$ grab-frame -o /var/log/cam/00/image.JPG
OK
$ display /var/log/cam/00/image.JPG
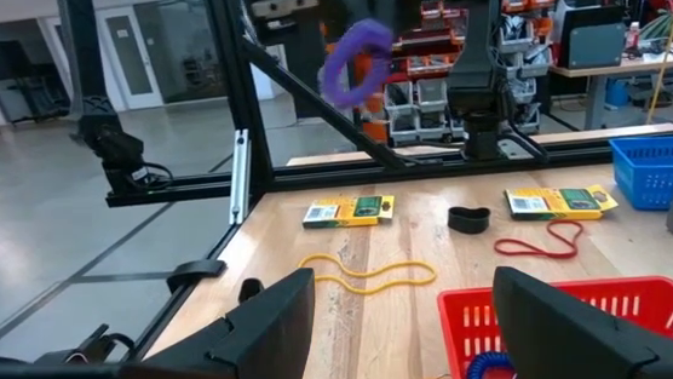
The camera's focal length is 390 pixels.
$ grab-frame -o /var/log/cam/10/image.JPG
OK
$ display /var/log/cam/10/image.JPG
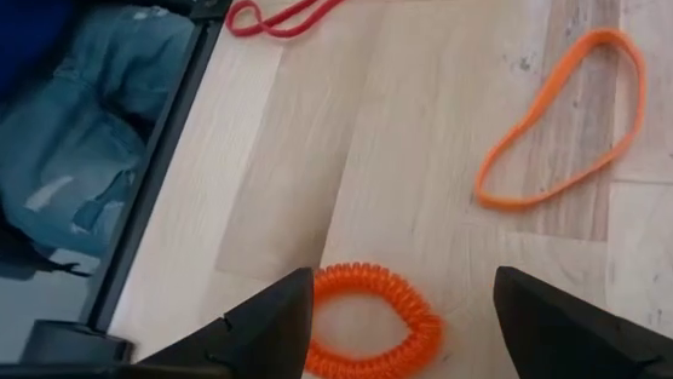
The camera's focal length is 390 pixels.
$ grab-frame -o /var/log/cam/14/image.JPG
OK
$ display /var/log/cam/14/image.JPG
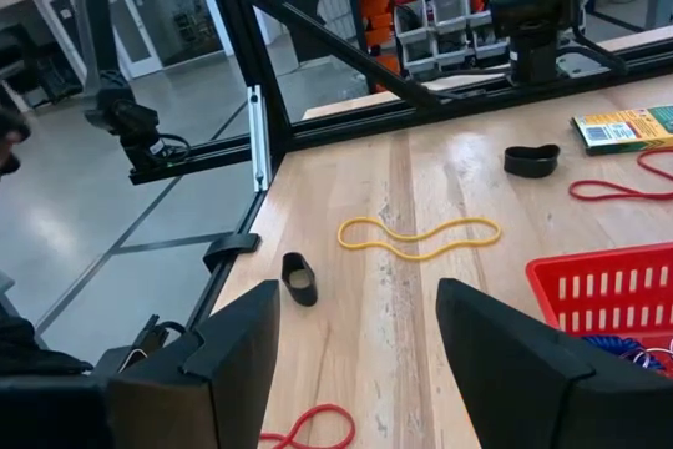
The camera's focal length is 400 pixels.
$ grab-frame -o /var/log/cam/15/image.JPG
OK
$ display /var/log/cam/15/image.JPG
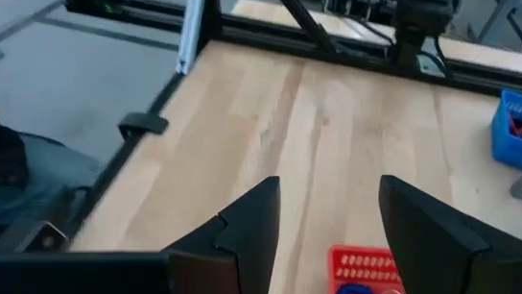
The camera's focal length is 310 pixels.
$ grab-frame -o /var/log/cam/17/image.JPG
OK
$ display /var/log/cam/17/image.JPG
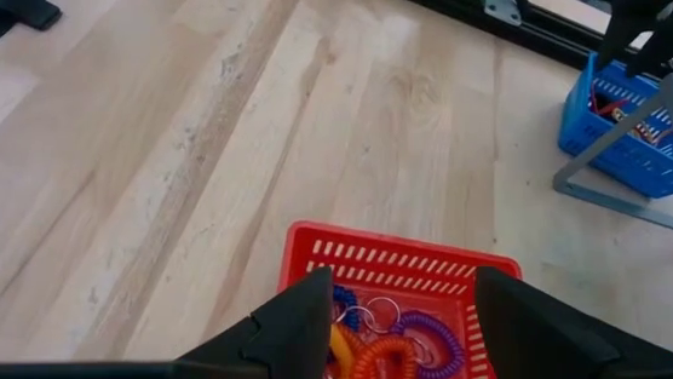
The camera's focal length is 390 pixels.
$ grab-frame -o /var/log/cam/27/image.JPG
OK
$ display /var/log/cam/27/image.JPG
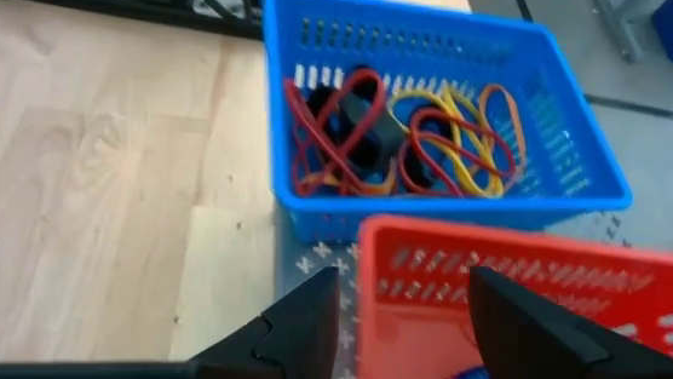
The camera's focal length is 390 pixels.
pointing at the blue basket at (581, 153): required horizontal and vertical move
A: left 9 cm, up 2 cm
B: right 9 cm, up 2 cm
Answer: B
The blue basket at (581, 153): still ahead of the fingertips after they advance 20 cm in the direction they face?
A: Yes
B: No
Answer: B
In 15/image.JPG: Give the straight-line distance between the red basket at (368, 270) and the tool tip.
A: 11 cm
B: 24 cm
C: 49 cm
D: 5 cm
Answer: B
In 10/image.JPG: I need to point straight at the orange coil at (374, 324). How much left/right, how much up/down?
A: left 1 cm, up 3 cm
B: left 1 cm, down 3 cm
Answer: B
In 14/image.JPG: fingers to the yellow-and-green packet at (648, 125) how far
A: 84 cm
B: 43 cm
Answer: B
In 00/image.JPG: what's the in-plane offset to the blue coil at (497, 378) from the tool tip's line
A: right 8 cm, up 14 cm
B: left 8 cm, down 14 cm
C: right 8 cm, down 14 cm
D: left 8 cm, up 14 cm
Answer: C
